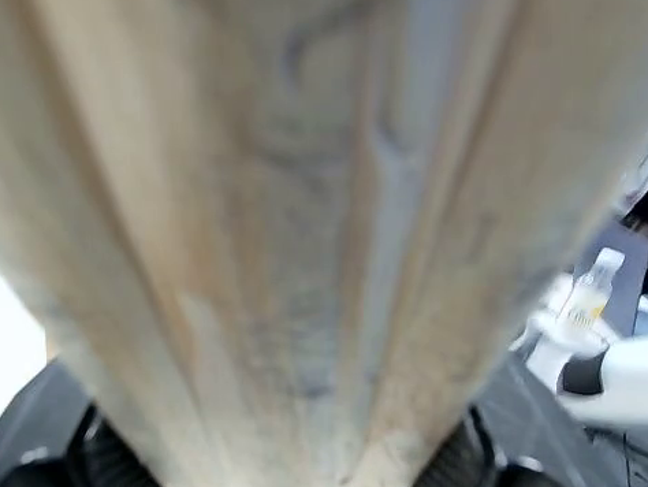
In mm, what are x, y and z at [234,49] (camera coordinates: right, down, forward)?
(-6, -14, 30)

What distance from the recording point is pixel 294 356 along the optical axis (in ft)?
0.149

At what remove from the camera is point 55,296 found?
0.040 meters

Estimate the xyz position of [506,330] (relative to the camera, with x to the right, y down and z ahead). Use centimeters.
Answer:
(2.1, 1.0, 4.8)

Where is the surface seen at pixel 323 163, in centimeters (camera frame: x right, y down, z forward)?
(0.0, -0.7, 3.4)

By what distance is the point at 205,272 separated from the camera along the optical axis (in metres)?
0.039

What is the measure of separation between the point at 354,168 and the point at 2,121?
0.094 ft

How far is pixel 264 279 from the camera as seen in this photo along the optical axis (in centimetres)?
3.9

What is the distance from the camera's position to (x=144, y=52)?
0.030m

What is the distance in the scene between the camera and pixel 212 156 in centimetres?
3.3

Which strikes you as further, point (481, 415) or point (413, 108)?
point (481, 415)

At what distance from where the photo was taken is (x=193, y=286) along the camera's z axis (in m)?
0.040

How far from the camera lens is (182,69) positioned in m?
0.030

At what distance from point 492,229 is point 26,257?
44mm

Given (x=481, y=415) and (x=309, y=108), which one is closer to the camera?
(x=309, y=108)

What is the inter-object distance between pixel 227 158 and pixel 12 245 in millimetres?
23

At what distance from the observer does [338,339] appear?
0.045 metres

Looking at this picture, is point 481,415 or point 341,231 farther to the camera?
point 481,415

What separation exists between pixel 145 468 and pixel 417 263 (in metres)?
0.055
